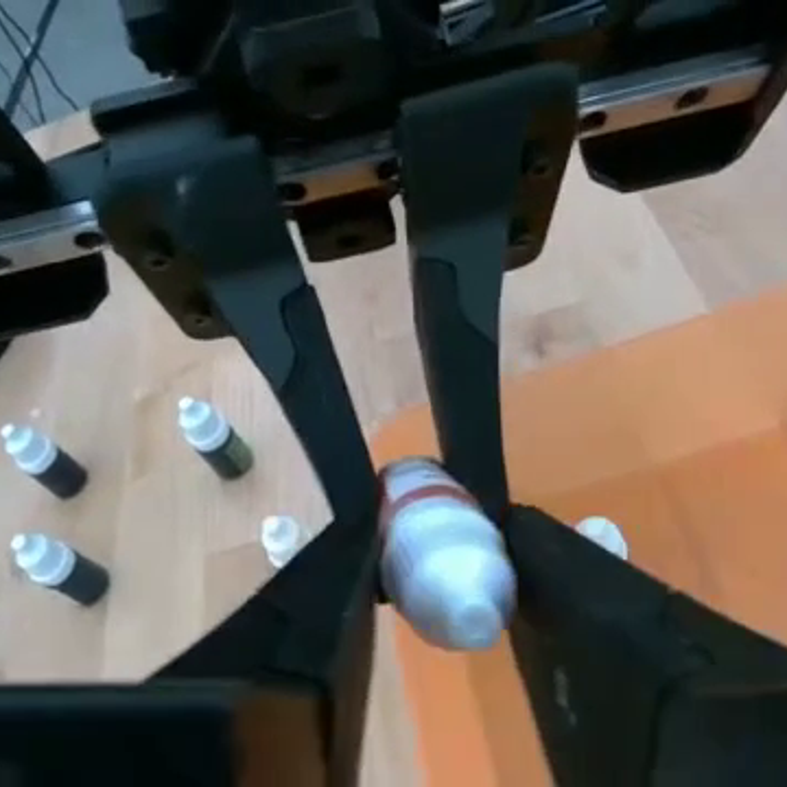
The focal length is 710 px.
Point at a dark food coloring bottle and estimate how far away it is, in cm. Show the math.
Location: (51, 565)
Opposite edges: (10, 543), (106, 591)
Span in the image = sqrt((106 - 10)^2 + (591 - 543)^2) = 107 px
Actual span: about 4.7 cm
Depth = focal length * actual span / span in the image = 710 * 4.7 / 107 = 31.2 cm
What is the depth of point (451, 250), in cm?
12.4
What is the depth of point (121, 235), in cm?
12.7
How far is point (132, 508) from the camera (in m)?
0.333
